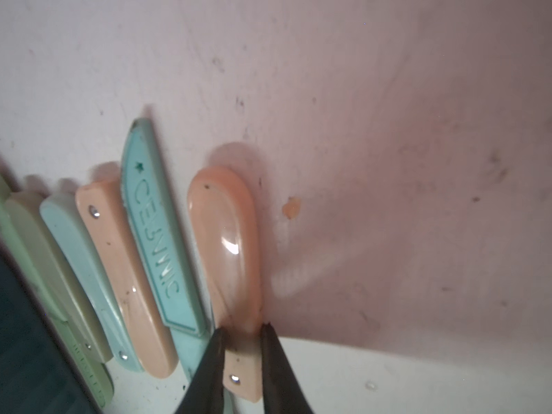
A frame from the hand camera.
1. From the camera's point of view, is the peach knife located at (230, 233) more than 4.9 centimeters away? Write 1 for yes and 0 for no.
1
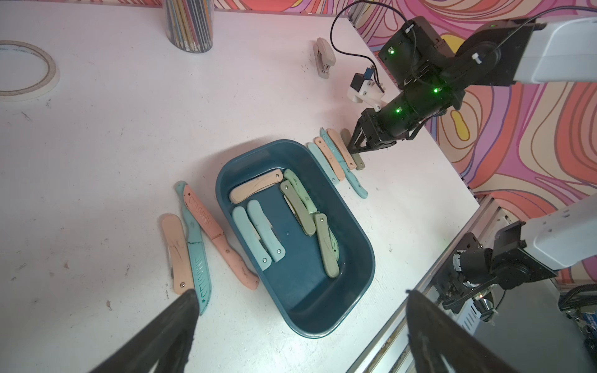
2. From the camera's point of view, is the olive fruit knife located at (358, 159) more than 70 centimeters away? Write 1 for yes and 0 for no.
0
